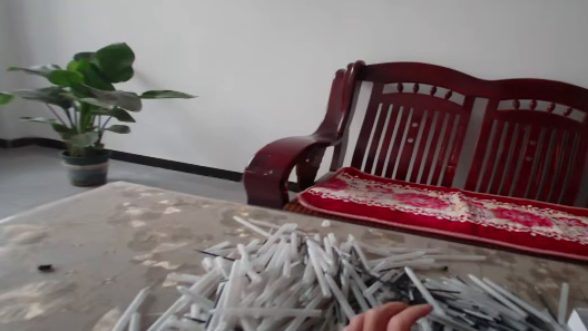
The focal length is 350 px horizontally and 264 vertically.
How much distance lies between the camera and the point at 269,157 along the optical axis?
3.625 feet

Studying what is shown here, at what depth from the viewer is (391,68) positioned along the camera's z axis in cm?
134.9

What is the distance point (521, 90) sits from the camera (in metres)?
1.207

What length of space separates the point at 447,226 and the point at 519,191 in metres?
0.590

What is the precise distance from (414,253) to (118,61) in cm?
165.5

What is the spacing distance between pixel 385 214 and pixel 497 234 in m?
0.327

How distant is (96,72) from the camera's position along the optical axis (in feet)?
6.260

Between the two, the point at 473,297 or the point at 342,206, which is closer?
the point at 473,297

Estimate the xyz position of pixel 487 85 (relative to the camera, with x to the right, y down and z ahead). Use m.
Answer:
(0.775, -0.430, 1.254)

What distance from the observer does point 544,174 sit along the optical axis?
1.224m

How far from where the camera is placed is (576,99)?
1139 mm

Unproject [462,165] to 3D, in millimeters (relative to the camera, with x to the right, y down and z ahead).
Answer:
(688, 5, 1334)

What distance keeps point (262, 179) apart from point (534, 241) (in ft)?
2.643

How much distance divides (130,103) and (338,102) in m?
0.859

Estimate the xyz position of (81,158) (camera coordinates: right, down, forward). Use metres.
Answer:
(-0.942, -0.060, 2.045)

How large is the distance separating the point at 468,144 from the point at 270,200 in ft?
2.742

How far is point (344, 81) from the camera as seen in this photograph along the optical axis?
55.68 inches

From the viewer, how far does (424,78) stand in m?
1.319

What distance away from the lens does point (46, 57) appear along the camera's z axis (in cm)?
214.4
